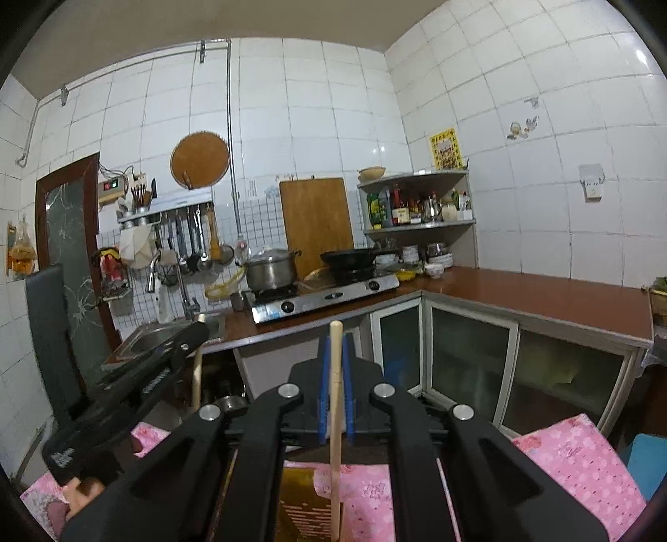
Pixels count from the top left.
The distance between the lens and pixel (489, 87) is 1020 mm.
The camera sees pixel (481, 284) at a depth of 1133 mm.
From the camera's viewpoint, the closer of pixel (416, 91) and pixel (438, 65) is pixel (438, 65).
The camera is separated from pixel (514, 226) by 1191 mm.
The 3D distance between pixel (438, 65) and pixel (489, 87) comes to 480 mm.
